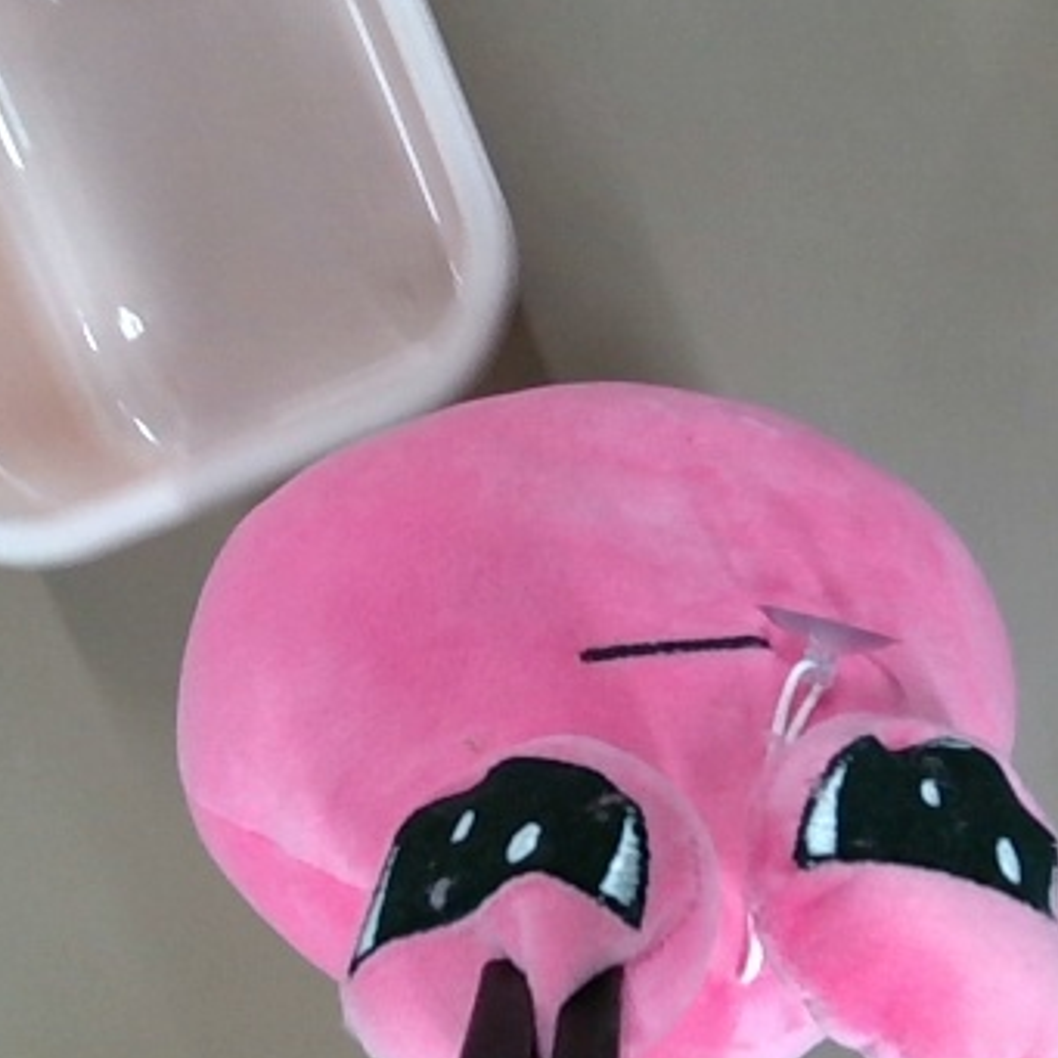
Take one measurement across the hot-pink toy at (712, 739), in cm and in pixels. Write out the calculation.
Real size ≈ 15.1 cm
Edges: (177, 732), (1012, 744)
Size in the image = √((1012 − 177)² + (744 − 732)²) = 835 px
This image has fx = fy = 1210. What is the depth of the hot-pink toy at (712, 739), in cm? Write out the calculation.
Distance from the camera = focal length × real size / size in the image = 1210 × 15.1 / 835 = 21.9 cm
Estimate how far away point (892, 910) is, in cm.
16.5
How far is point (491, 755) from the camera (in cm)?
19.8
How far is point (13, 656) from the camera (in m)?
0.56
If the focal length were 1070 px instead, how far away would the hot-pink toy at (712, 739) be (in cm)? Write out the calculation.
Distance from the camera = focal length × real size / size in the image = 1070 × 15.1 / 835 = 19.3 cm
